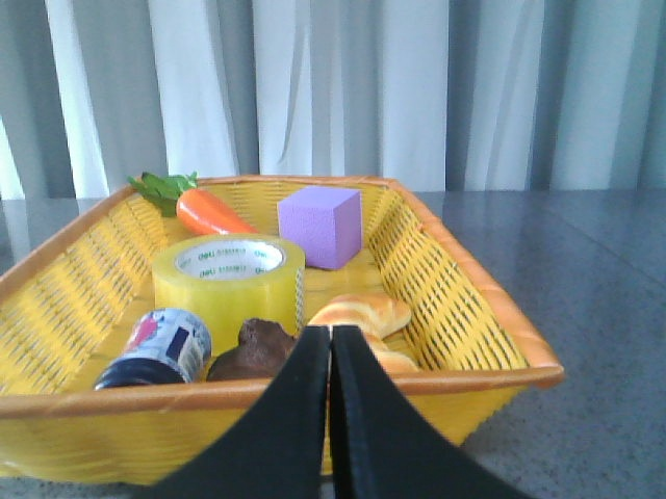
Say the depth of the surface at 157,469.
24.0 centimetres

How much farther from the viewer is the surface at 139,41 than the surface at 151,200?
21.6 centimetres

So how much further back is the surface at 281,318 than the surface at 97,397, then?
14.9 centimetres

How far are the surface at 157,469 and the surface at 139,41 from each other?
66.1 centimetres

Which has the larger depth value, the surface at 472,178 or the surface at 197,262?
the surface at 472,178

